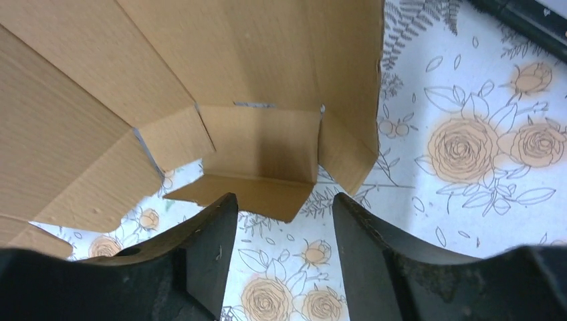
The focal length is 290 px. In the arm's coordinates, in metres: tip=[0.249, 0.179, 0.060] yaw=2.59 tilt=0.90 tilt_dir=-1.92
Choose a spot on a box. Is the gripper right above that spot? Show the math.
Box: pixel (126, 71)
Spot straight below the gripper: (301, 191)
Error right in the image ≈ -0.094 m
Error up in the image ≈ 0.073 m
Image right, in the arm's axes = (cos(yaw), sin(yaw)) = (cos(2.59), sin(2.59)) = (-0.852, 0.524)
Image up, in the arm's axes = (-sin(yaw), cos(yaw)) = (-0.524, -0.852)
Move = error right * image right + error up * image up = -0.094 * (-0.852, 0.524) + 0.073 * (-0.524, -0.852) = (0.042, -0.111) m
New position = tip + move = (0.249, 0.179) + (0.042, -0.111) = (0.291, 0.068) m
Length of the move = sqrt(0.042^2 + (-0.111)^2) = 0.119 m
Lined up (within 0.02 m)? 0.119 >= 0.02, so no
